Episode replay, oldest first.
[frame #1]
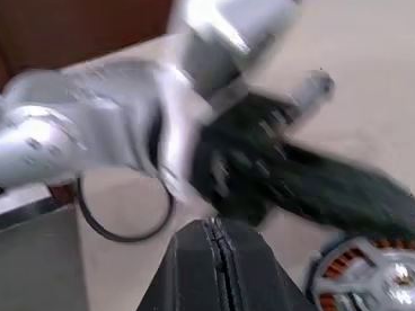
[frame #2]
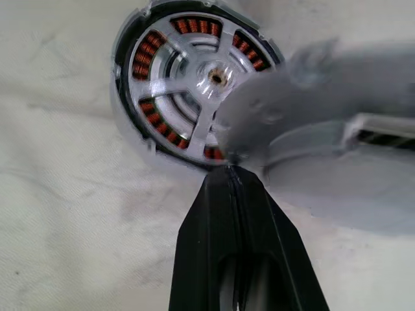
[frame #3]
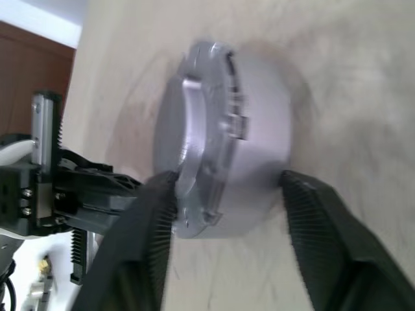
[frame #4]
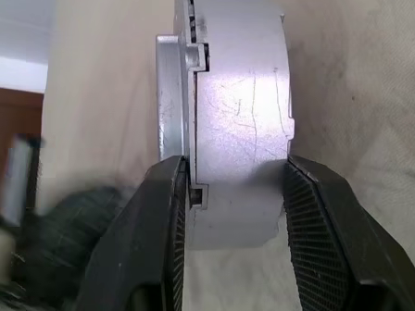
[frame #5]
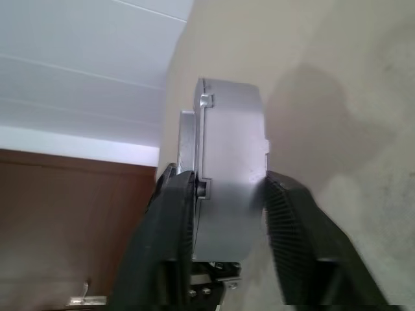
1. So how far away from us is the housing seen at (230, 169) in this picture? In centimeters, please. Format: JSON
{"value_cm": 9.3}
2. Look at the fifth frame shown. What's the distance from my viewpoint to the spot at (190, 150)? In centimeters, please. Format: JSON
{"value_cm": 11.6}
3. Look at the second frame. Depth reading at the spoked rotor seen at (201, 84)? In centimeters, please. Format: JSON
{"value_cm": 13.7}
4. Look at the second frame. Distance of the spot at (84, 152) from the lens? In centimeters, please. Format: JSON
{"value_cm": 13.5}
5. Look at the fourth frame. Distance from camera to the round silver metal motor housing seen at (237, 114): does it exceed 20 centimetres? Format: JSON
{"value": false}
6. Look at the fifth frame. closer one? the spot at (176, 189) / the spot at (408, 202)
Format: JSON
{"value": "spot at (176, 189)"}
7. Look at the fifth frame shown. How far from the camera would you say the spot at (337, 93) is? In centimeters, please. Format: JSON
{"value_cm": 15.9}
